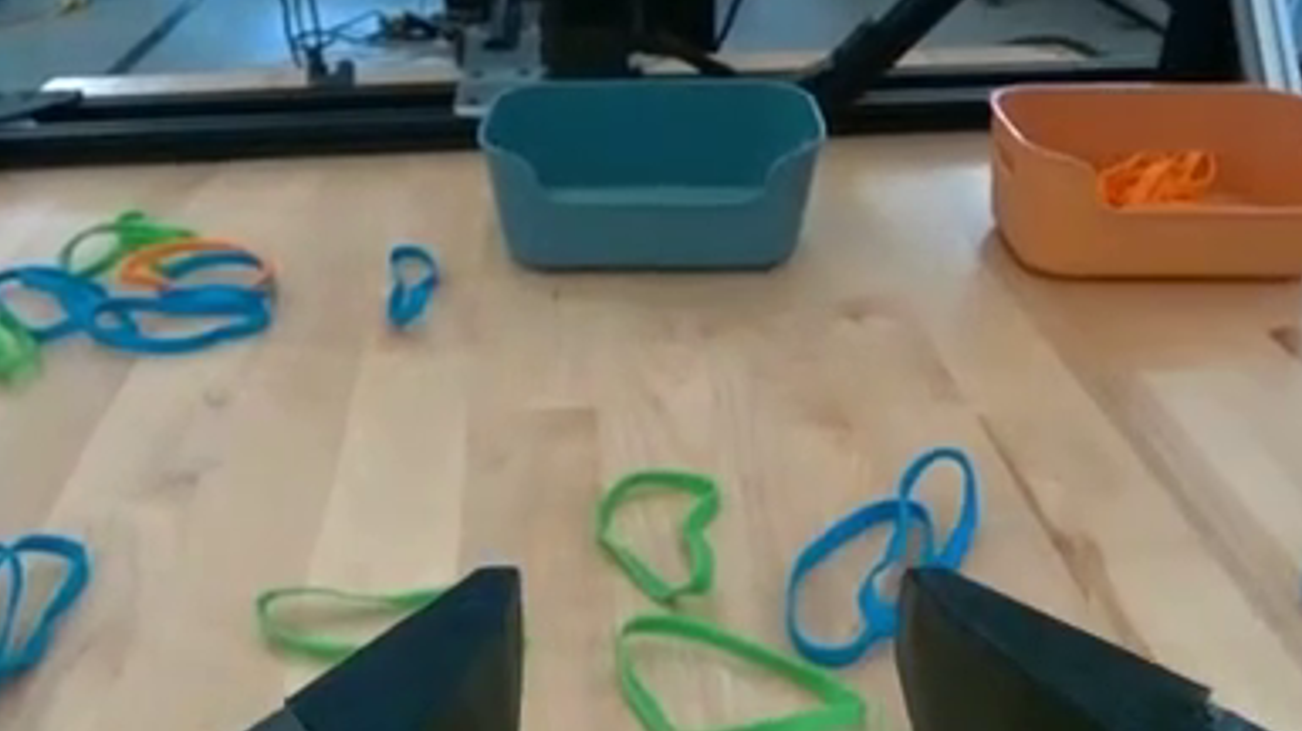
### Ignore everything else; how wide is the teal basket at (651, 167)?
5.5 in.

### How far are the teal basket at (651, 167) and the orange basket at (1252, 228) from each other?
10.9 in.

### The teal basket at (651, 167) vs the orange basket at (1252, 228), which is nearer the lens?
The orange basket.

